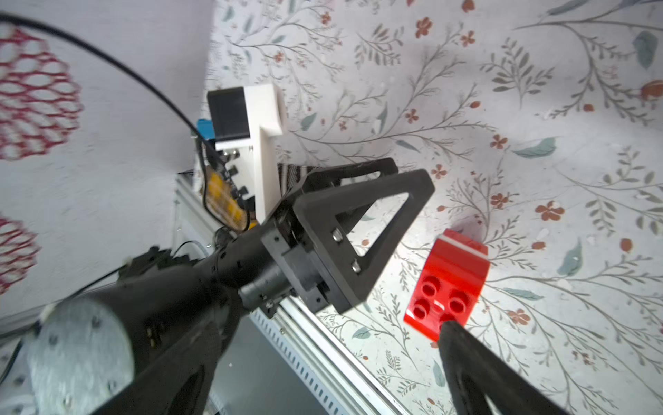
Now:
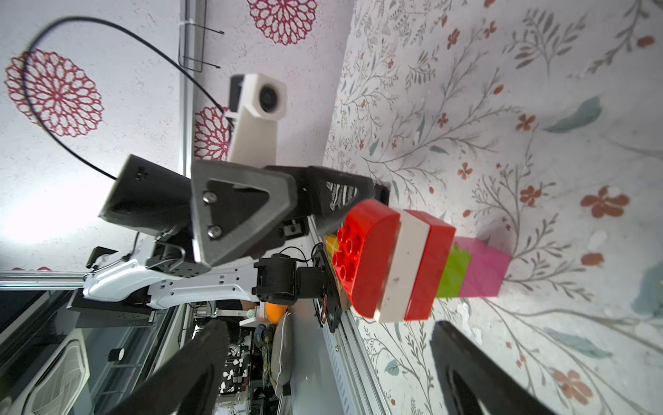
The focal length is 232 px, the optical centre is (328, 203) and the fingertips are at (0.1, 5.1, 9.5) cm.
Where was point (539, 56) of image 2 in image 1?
[514, 87]
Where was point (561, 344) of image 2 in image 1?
[514, 295]
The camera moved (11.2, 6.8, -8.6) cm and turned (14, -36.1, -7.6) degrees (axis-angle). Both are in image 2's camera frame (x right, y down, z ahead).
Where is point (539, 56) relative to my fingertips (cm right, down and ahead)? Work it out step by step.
Same point in image 1: (514, 87)
Lens distortion: small
Without the rotation = (514, 87) rotated by (-14, 36.1, 7.6) degrees = (1096, 99)
Shift in x = 1096 - 539 = 557 px
Pixels from centre = 1096 - 328 = 768 px
Depth = (focal length × move right - pixels from centre × move ahead) / shift = (232 × 11.2 - 768 × (-8.6)) / 557 = (2598.4 - (-6604.8)) / 557 = 9203.2 / 557 = 16.5 cm
Right of the camera ≈ 15.1 cm
Down from the camera ≈ -9.8 cm
Offset = (right, down, depth) - fingertips = (15.1, -9.8, 16.5) - (0.1, 5.1, 9.5) = (15.0, -14.9, 7.0) cm
Between the fingers? no
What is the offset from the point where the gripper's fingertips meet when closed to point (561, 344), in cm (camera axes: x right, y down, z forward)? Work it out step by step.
Same point in image 1: (514, 295)
Lens distortion: small
Without the rotation = (514, 295) rotated by (-14, 36.1, 7.6) degrees = (1476, 900)
Shift in x = 1476 - 561 = 915 px
Pixels from centre = 1476 - 328 = 1148 px
Depth = (focal length × move right - pixels from centre × move ahead) / shift = (232 × 11.2 - 1148 × (-8.6)) / 915 = (2598.4 - (-9872.8)) / 915 = 12471.2 / 915 = 13.6 cm
Right of the camera ≈ 13.7 cm
Down from the camera ≈ 7.7 cm
Offset = (right, down, depth) - fingertips = (13.7, 7.7, 13.6) - (0.1, 5.1, 9.5) = (13.6, 2.6, 4.1) cm
Between the fingers? no
